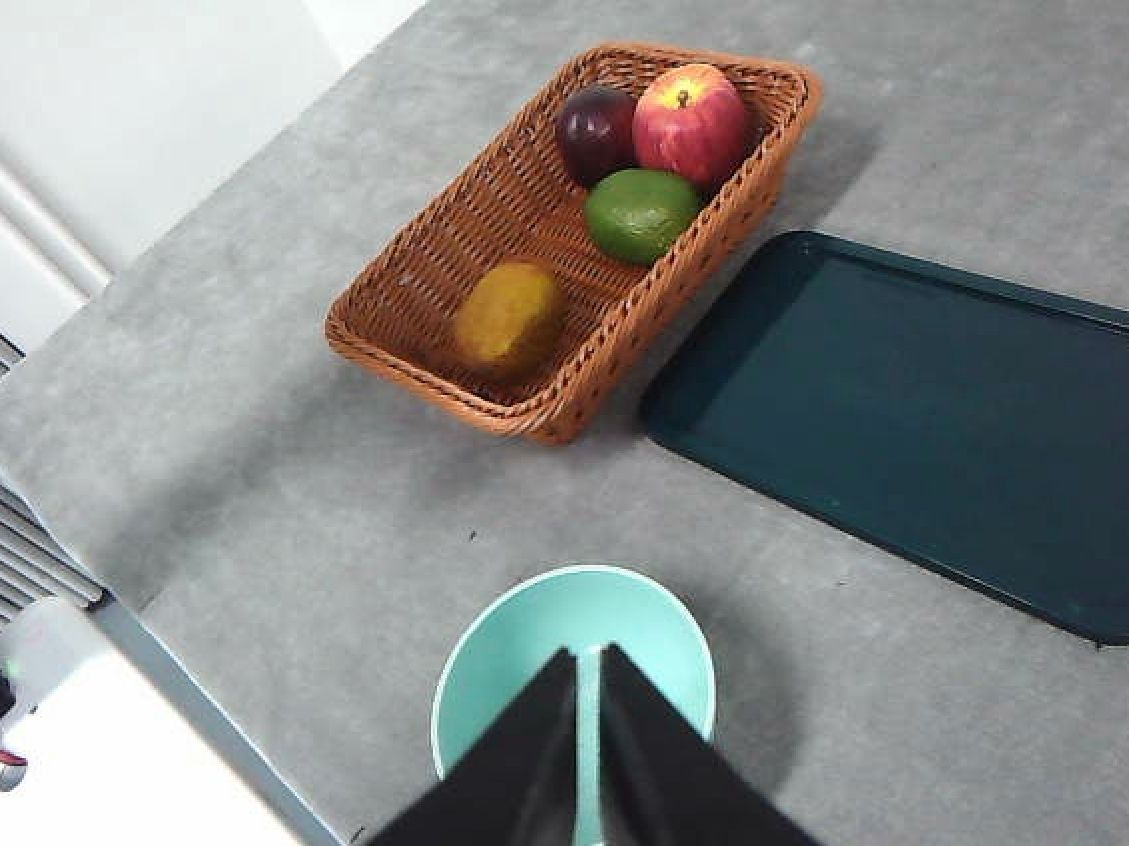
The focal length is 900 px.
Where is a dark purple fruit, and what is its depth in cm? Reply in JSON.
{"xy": [593, 130], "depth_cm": 55.4}
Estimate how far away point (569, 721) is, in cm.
10.1
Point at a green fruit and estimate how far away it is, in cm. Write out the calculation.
Pixel: (643, 212)
Edge pixels: (602, 252), (671, 171)
Size in the image = sqrt((671 - 602)^2 + (252 - 171)^2) = 106 px
True size ≈ 6.0 cm
Distance from the camera = focal length * true size / size in the image = 900 * 6.0 / 106 = 50.9 cm
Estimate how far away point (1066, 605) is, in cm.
36.7
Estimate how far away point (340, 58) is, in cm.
149.9
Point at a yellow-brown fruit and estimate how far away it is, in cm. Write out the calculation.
Pixel: (511, 316)
Edge pixels: (473, 366), (550, 270)
Size in the image = sqrt((550 - 473)^2 + (366 - 270)^2) = 123 px
True size ≈ 7.2 cm
Distance from the camera = focal length * true size / size in the image = 900 * 7.2 / 123 = 52.7 cm
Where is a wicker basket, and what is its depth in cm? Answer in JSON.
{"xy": [431, 246], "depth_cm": 56.8}
